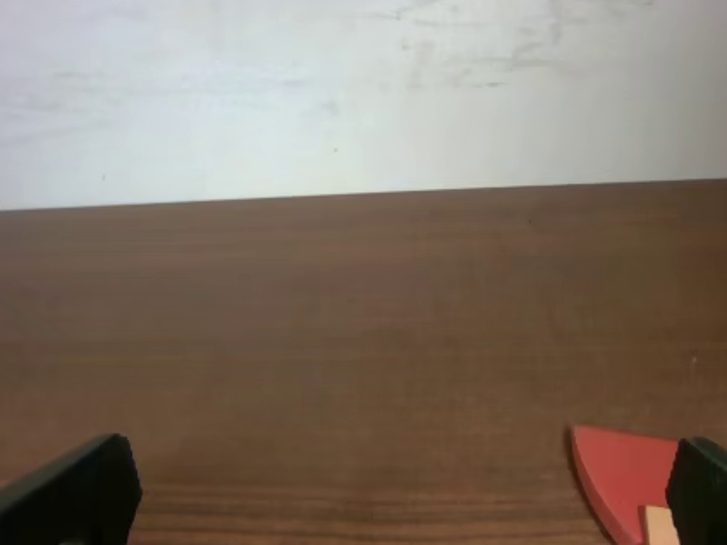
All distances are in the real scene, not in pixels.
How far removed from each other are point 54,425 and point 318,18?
0.416 metres

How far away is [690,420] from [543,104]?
0.367 meters

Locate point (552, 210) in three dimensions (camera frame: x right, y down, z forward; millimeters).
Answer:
(192, -63, 554)

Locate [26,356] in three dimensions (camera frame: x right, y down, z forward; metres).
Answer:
(-0.245, 0.061, 0.422)

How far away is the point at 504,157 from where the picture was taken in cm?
60.0

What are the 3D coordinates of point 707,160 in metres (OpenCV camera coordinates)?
(0.379, -0.123, 0.586)

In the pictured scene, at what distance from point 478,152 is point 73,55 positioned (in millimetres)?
430

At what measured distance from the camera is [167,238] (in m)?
0.574

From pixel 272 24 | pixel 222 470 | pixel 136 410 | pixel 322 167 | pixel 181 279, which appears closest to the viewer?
pixel 222 470

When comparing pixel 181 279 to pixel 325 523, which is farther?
pixel 181 279

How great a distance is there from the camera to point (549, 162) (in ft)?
1.970

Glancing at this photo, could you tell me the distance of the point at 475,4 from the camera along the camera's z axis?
1.719 ft

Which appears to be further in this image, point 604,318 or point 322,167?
point 322,167

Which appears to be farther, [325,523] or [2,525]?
[325,523]

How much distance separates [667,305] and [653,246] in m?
0.092

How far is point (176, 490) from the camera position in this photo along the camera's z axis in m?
0.306

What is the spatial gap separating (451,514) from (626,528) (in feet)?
0.266

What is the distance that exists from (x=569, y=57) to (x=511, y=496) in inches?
17.37

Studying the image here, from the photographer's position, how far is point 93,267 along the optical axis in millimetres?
532

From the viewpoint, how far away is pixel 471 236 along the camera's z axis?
0.521 meters

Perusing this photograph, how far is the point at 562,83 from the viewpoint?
0.556 m

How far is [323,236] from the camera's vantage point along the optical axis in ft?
1.791

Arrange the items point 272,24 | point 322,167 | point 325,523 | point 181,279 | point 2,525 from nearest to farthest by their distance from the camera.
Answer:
point 2,525 < point 325,523 < point 181,279 < point 272,24 < point 322,167
